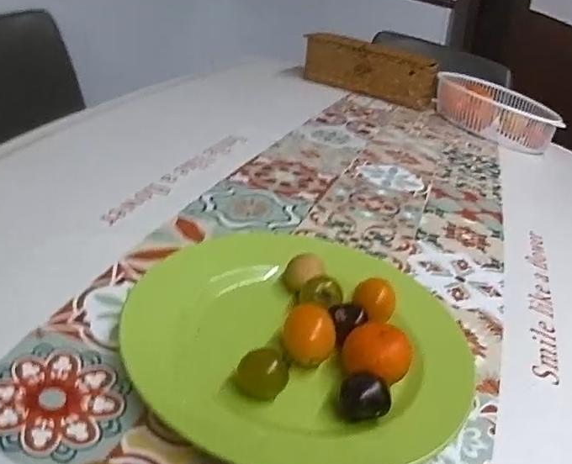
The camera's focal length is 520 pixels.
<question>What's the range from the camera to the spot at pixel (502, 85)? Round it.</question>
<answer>116 centimetres</answer>
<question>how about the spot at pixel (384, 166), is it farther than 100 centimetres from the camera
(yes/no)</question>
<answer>no</answer>
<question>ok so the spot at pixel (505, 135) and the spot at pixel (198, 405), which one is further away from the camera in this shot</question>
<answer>the spot at pixel (505, 135)</answer>
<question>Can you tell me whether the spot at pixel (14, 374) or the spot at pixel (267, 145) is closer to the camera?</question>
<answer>the spot at pixel (14, 374)</answer>
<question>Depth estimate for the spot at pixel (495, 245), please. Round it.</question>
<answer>51 centimetres</answer>
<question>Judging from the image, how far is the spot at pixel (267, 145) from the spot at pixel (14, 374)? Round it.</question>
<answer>44 centimetres</answer>
